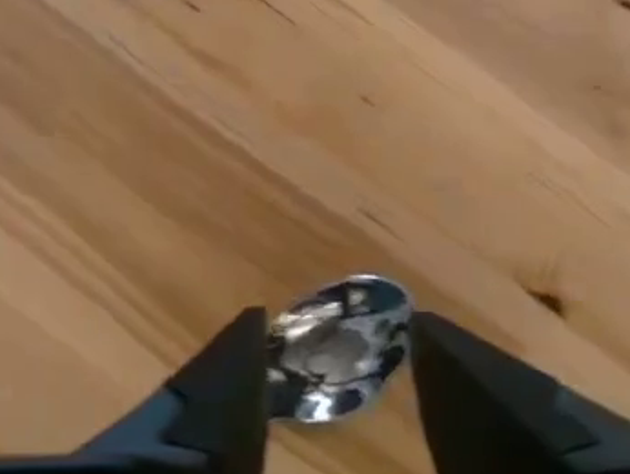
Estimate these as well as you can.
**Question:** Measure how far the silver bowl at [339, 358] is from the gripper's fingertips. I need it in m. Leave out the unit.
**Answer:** 0.053

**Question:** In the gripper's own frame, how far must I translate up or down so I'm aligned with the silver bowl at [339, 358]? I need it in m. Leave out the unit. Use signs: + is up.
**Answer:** -0.032

